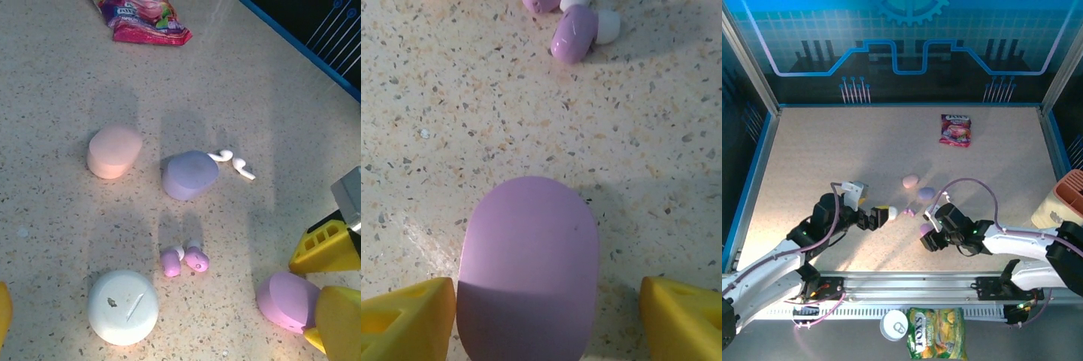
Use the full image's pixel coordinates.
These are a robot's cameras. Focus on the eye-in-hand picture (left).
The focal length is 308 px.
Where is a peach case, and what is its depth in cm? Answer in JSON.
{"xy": [113, 151], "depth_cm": 27.2}
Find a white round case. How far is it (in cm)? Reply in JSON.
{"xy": [123, 306], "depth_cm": 20.0}
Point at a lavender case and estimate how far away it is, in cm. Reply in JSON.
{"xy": [191, 174], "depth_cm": 28.5}
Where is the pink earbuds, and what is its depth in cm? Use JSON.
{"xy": [198, 260], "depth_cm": 24.9}
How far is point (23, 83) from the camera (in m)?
0.321
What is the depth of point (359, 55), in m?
0.631
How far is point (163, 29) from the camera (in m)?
0.452
